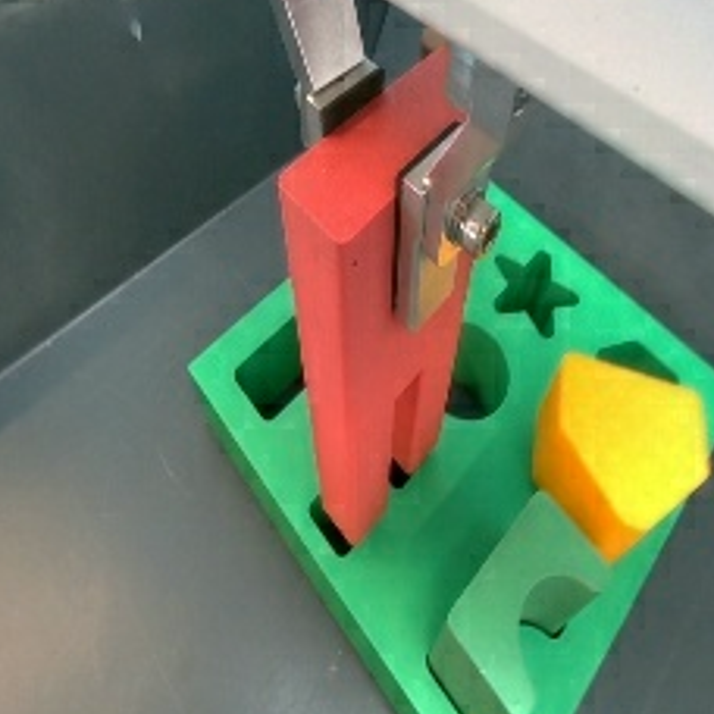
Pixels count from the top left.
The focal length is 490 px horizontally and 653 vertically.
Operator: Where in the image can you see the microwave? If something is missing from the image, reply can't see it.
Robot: can't see it
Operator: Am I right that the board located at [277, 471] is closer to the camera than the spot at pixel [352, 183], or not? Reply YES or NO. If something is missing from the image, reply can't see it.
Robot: NO.
